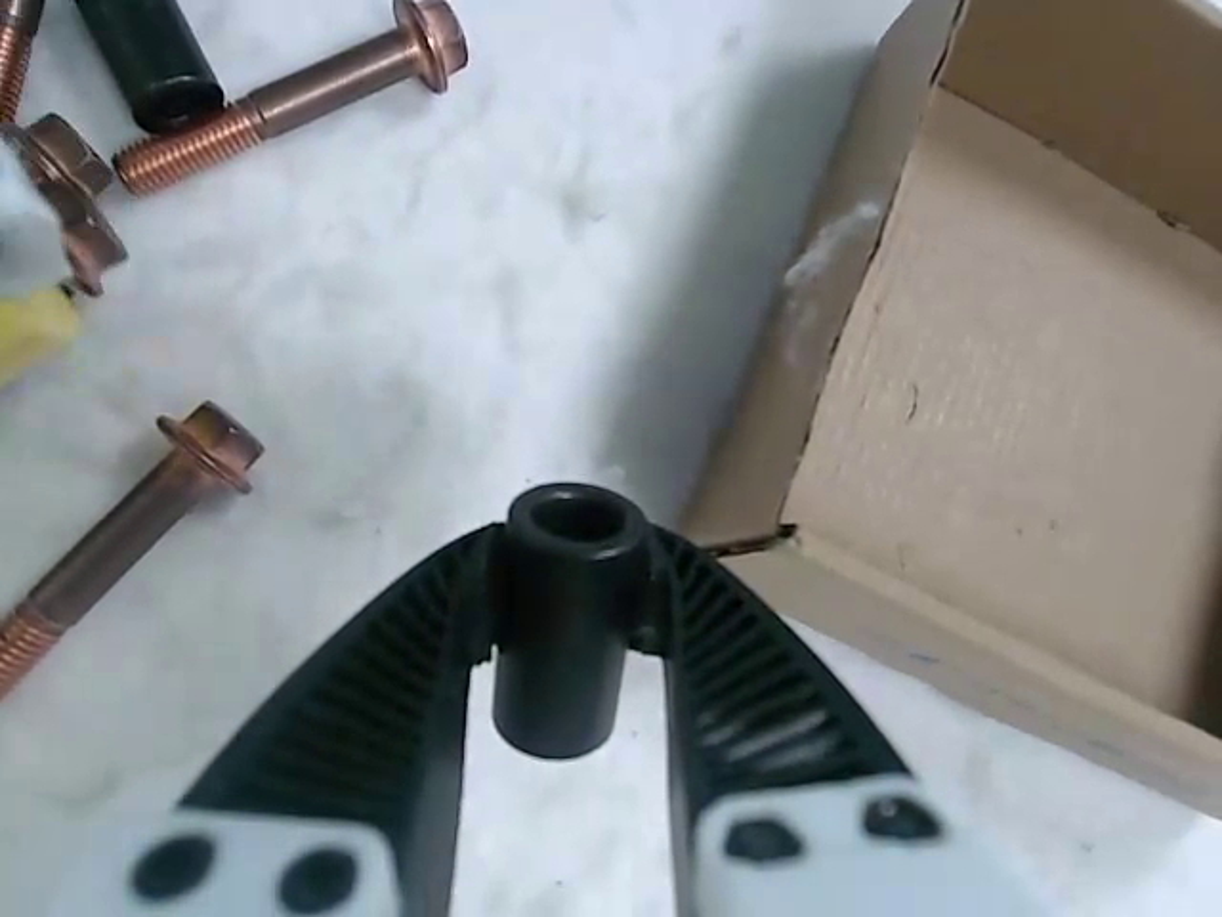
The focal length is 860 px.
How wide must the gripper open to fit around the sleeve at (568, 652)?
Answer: 1.9 cm
